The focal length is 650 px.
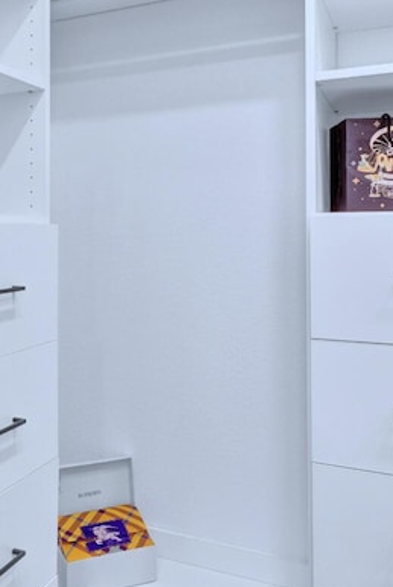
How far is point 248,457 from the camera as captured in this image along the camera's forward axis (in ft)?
6.81

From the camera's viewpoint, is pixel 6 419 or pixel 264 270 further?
pixel 264 270

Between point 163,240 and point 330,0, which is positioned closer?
point 330,0

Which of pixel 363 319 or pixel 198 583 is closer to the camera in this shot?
pixel 363 319

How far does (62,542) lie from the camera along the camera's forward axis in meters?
1.94

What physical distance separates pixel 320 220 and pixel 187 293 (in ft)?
2.24

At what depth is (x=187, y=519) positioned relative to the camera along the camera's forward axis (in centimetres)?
215

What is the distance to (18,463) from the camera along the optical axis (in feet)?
4.36

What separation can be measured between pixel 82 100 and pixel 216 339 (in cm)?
91

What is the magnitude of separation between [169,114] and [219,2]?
14.7 inches

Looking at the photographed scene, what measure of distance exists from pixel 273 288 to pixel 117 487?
2.71 ft

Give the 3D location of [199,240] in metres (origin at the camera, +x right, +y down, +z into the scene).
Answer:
(0.00, -0.17, 2.06)

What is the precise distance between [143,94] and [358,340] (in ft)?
3.51

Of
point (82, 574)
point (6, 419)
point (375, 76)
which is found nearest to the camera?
point (6, 419)

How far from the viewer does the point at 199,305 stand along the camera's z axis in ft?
6.84

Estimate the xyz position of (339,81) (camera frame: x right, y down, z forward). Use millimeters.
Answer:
(330, -505, 1549)

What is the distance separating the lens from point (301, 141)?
193 centimetres

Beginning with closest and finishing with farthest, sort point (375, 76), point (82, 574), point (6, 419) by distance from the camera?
point (6, 419)
point (375, 76)
point (82, 574)

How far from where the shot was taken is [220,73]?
6.49 feet

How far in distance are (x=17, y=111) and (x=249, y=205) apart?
806mm

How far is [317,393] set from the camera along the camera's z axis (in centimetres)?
154

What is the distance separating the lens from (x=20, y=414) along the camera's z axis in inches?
52.4

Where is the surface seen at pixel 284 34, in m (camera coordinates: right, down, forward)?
(0.26, -0.77, 1.91)
